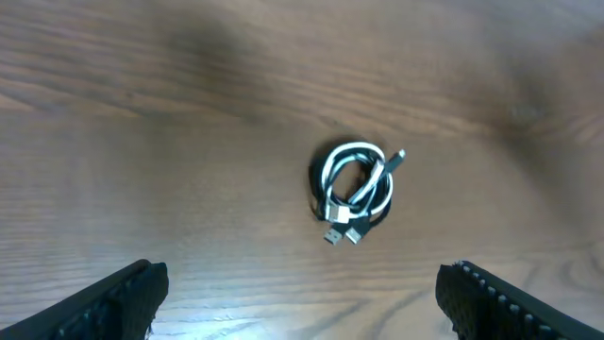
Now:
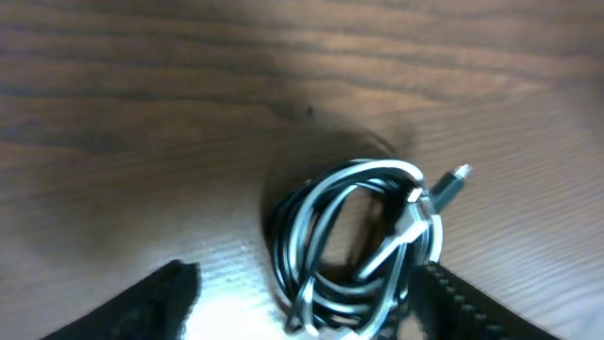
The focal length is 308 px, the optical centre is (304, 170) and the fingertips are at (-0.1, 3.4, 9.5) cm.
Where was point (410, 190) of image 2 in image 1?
[377, 160]
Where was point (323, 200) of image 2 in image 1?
[339, 157]
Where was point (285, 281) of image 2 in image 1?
[317, 191]
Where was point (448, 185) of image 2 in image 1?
[395, 158]
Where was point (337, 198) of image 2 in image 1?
[344, 159]
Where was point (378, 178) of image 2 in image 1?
[364, 154]
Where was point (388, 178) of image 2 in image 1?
[368, 154]
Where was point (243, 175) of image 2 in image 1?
[302, 144]
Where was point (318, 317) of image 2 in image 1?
[332, 202]
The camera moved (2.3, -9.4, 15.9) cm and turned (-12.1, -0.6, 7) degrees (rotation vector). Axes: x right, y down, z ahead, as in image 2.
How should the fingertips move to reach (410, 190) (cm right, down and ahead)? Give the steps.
Match in image 1: (377, 160)
Lens distortion: small
Without the rotation = (377, 160) rotated by (12.1, 0.6, -7) degrees = (377, 84)
Disparity in y = 84 − 190 = -106 px
Pixels from centre = 84 − 170 = -86 px
Depth = (focal length × move down − pixels from centre × move ahead) / disparity = (308 × (-9.4) − (-86) × 15.9) / (-106) = (-2895.2 − (-1367.4)) / (-106) = -1527.8 / (-106) = 14.4 cm
Right of the camera = (x − centre x) × depth / focal length = (410 − 304) × 14.4 / 308 = 5.0 cm
Down from the camera = (y − centre y) × depth / focal length = (190 − 170) × 14.4 / 308 = 0.9 cm
From the fingertips = (right, down, depth) − fingertips = (5.0, 0.9, 14.4) − (-0.1, 3.4, 9.5) = (5.1, -2.5, 4.9) cm
Between the fingers? no
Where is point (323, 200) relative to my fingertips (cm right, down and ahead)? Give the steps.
Match in image 1: (339, 157)
Lens distortion: small
Without the rotation = (339, 157) rotated by (12.1, 0.6, -7) degrees = (338, 86)
Disparity in y = 86 − 200 = -114 px
Pixels from centre = 86 − 170 = -84 px
Depth = (focal length × move down − pixels from centre × move ahead) / disparity = (308 × (-9.4) − (-84) × 15.9) / (-114) = (-2895.2 − (-1335.6)) / (-114) = -1559.6 / (-114) = 13.7 cm
Right of the camera = (x − centre x) × depth / focal length = (323 − 304) × 13.7 / 308 = 0.8 cm
Down from the camera = (y − centre y) × depth / focal length = (200 − 170) × 13.7 / 308 = 1.3 cm
From the fingertips = (right, down, depth) − fingertips = (0.8, 1.3, 13.7) − (-0.1, 3.4, 9.5) = (0.9, -2.1, 4.2) cm
Between the fingers? no
